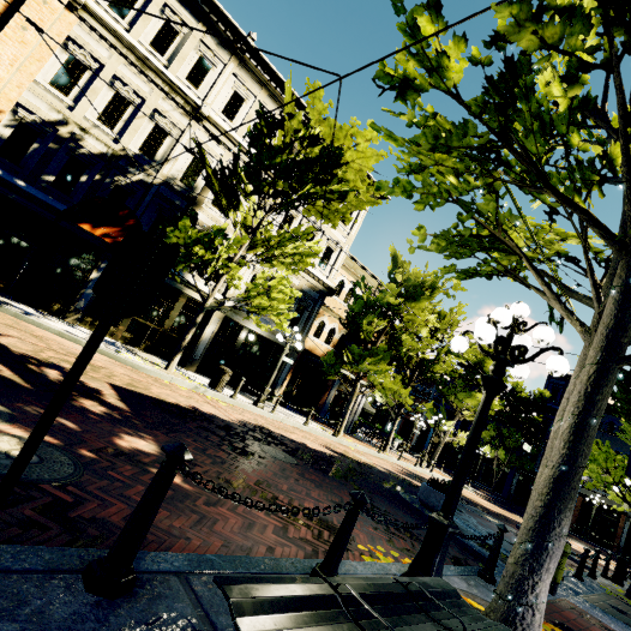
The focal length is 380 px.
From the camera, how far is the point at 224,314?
60.9ft

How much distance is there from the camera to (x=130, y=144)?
15.6m

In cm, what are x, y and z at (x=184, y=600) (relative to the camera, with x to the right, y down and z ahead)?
(-84, 184, 256)

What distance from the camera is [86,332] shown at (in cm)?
1448

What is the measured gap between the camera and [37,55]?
44.0ft

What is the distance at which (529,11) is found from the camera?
118 inches

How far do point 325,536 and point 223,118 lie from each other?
1768 cm

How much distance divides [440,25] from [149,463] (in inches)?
243

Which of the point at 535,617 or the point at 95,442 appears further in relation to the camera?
the point at 95,442

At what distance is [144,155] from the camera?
15954 mm

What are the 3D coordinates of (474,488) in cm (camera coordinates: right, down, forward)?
(1313, 1419, 3081)

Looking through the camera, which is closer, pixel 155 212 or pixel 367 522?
pixel 367 522

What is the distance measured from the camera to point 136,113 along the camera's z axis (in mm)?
15558

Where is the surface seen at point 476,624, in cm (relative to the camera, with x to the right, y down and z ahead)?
(117, 222, 271)

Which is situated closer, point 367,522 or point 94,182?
point 367,522

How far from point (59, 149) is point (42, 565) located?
15.8m

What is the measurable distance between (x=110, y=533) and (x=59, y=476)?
3.01 ft

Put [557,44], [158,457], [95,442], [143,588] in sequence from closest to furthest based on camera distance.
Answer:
1. [143,588]
2. [557,44]
3. [95,442]
4. [158,457]

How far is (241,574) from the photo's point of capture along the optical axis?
3.16 meters

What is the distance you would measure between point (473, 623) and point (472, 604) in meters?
2.53

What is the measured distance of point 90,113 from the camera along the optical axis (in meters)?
14.7

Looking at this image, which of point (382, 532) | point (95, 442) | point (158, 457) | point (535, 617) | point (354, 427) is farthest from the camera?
point (354, 427)

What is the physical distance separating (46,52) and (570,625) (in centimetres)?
2044
